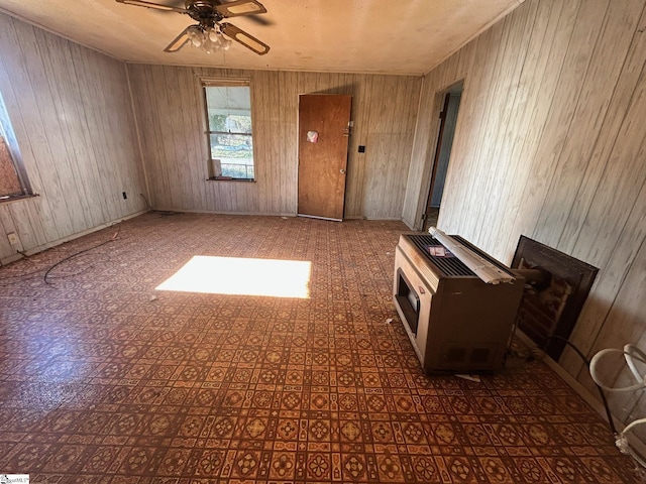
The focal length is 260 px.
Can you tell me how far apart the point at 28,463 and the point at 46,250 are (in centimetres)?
297

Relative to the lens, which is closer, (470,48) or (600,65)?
(600,65)

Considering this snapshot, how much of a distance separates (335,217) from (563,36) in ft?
11.3

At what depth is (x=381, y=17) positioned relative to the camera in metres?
2.43

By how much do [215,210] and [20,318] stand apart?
10.9ft

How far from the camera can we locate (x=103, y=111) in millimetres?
3840

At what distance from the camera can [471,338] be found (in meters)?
1.48

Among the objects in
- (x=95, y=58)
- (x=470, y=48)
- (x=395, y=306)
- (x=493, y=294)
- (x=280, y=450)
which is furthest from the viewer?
(x=95, y=58)

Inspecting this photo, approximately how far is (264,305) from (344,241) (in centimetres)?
186

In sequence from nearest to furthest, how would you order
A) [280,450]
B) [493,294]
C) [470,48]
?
[280,450]
[493,294]
[470,48]

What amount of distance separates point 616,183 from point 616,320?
0.69m

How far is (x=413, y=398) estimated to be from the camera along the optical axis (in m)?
1.43

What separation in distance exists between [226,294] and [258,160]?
3.09m

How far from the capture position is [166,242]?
3.50m

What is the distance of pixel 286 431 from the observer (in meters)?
1.25

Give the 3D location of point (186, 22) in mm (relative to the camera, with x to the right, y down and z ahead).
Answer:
(-1415, -2271, 2723)

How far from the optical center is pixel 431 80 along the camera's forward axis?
3.93 metres

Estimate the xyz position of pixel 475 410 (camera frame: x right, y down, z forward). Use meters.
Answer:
(0.80, 0.88, 1.37)

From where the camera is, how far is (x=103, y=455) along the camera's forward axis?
1.12 m

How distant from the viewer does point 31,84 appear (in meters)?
2.87

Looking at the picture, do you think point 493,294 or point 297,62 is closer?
point 493,294

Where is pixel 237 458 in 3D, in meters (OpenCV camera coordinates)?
(-0.37, 0.93, 1.13)

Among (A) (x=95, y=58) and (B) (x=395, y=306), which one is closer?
(B) (x=395, y=306)
